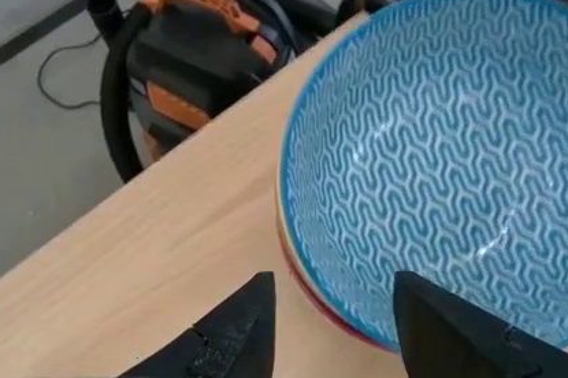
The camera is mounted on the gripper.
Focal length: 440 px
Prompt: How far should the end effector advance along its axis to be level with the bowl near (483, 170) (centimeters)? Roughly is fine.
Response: 6 cm.

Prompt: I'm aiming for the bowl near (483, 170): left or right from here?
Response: Right.

